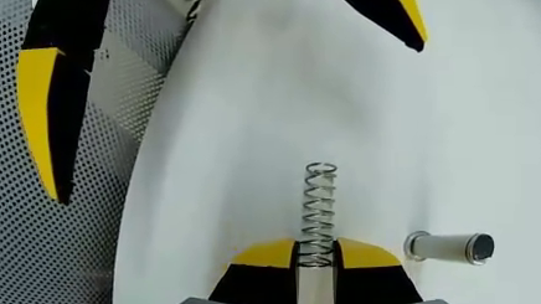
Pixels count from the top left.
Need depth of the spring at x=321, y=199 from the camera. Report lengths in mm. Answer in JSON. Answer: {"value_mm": 129}
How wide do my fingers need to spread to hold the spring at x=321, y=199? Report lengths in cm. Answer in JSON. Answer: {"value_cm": 1.6}
